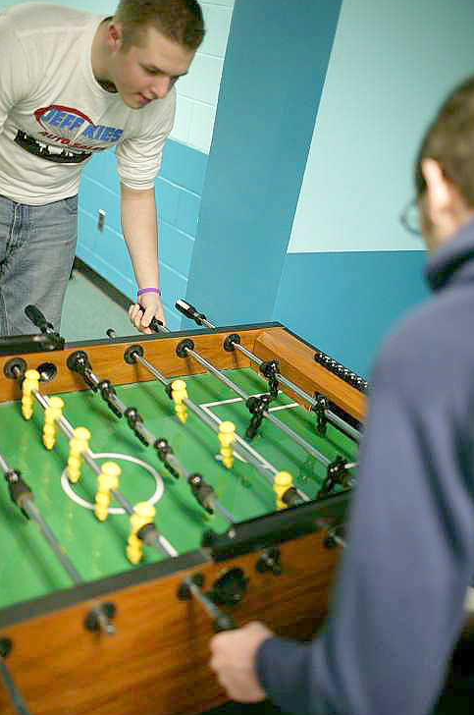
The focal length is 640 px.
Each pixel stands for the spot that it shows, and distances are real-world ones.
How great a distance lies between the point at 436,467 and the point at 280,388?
122 centimetres

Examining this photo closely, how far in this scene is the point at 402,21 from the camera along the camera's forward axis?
2749mm

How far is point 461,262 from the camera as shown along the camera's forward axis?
67 centimetres

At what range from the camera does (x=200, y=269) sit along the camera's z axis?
10.7ft

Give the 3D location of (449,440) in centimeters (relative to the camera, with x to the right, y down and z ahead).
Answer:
(21, 8, 63)

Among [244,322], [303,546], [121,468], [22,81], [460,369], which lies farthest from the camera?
[244,322]

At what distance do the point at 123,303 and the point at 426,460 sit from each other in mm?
3857

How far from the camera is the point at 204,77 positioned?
342 centimetres

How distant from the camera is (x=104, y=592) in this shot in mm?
915

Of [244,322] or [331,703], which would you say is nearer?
[331,703]

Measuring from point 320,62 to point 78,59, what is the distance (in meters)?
1.19

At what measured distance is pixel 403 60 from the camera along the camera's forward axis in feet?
9.33

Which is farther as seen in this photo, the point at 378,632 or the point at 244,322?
the point at 244,322

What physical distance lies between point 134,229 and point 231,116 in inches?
43.0

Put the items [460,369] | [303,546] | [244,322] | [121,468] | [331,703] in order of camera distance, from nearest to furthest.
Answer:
[460,369], [331,703], [303,546], [121,468], [244,322]

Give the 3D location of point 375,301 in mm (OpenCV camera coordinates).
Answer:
(730, -298, 3391)

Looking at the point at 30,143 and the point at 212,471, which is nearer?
the point at 212,471

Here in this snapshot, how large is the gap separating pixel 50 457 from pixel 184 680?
53 centimetres

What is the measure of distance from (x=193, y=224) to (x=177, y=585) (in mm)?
2803

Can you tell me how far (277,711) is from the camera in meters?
1.33

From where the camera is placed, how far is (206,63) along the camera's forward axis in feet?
11.1

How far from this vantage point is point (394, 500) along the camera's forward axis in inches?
25.6

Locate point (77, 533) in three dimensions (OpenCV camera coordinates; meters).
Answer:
(-0.29, 0.32, 1.18)
